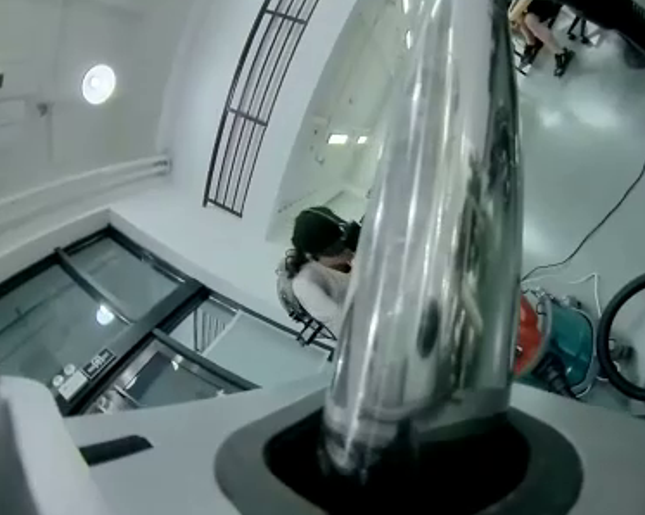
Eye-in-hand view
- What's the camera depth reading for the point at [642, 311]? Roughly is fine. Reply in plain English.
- Along the camera's viewing axis, the point at [642, 311] is 0.4 metres out.
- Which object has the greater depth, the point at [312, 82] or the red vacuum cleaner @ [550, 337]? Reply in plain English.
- Between the point at [312, 82] and the red vacuum cleaner @ [550, 337], the more distant from the lens is the point at [312, 82].
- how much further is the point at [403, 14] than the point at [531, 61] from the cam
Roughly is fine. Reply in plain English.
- With the point at [531, 61] set to zero depth, the point at [403, 14] sits at 2.0 metres.
